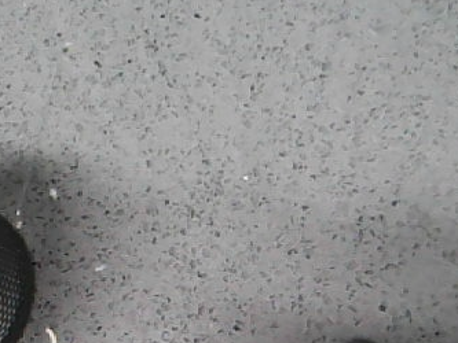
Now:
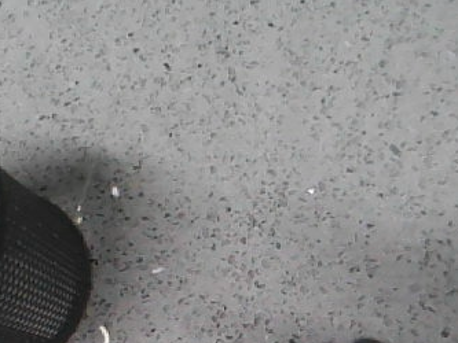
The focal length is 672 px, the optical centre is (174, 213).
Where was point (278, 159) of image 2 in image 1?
[212, 149]
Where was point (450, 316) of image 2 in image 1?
[386, 290]
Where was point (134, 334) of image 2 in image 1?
[80, 333]
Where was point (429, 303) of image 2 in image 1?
[366, 279]
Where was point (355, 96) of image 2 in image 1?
[283, 81]
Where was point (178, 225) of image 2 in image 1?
[118, 222]
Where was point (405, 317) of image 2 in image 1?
[343, 295]
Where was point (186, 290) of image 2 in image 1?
[129, 285]
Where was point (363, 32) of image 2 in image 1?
[287, 17]
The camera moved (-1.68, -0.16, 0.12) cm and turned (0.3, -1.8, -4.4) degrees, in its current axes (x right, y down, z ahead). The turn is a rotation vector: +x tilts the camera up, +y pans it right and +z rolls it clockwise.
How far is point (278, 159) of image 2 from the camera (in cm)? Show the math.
In image 1: (212, 149)
Lens distortion: small
With the camera's turn undone = (212, 149) rotated by (-0.3, 1.8, 4.4) degrees = (238, 156)
Shift in x = 238 - 278 = -40 px
Pixels from centre = 238 - 174 = 64 px
Depth = (focal length * move right - pixels from centre * move ahead) / shift = (672 * (-1.68) - 64 * 0.12) / (-40) = (-1128.96 - 7.68) / (-40) = -1136.64 / (-40) = 28.4 cm
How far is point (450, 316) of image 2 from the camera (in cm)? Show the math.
In image 1: (386, 290)
Lens distortion: small
With the camera's turn undone = (386, 290) rotated by (-0.3, 1.8, 4.4) degrees = (403, 311)
Shift in x = 403 - 450 = -47 px
Pixels from centre = 403 - 174 = 229 px
Depth = (focal length * move right - pixels from centre * move ahead) / shift = (672 * (-1.68) - 229 * 0.12) / (-47) = (-1128.96 - 27.48) / (-47) = -1156.44 / (-47) = 24.6 cm
